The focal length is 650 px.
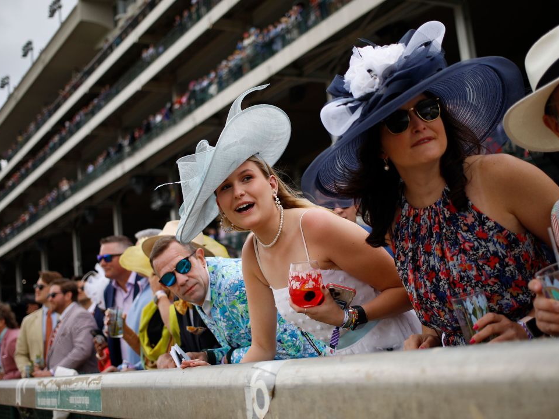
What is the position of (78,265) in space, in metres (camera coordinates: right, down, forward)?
(-11.46, 3.17, 36.97)

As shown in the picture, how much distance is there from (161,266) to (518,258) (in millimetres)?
2620

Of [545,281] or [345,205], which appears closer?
[545,281]

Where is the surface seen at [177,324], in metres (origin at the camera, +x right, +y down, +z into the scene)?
(-0.81, 0.91, 5.13)

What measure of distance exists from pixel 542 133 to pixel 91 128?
32.5 meters

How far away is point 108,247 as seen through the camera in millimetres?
7392

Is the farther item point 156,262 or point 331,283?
point 156,262

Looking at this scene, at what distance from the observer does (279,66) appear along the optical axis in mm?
18018

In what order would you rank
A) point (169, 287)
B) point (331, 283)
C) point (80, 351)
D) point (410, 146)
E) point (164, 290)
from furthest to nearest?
1. point (80, 351)
2. point (164, 290)
3. point (169, 287)
4. point (331, 283)
5. point (410, 146)

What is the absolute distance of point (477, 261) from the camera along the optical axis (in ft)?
8.16

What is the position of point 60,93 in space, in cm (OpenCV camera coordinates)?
(-1429, -756, 4246)

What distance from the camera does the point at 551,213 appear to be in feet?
7.11

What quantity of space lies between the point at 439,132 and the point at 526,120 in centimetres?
44

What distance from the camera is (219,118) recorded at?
73.9ft

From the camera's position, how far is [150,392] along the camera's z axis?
92.0 inches

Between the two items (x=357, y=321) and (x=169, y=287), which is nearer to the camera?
(x=357, y=321)

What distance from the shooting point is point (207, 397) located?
1943 millimetres

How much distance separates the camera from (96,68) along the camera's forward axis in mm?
33439

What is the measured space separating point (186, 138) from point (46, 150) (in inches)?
738

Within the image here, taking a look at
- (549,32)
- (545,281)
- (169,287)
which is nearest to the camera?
(545,281)

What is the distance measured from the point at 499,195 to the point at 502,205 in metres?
0.04

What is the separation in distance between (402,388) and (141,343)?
483 centimetres

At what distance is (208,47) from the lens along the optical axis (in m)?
25.9
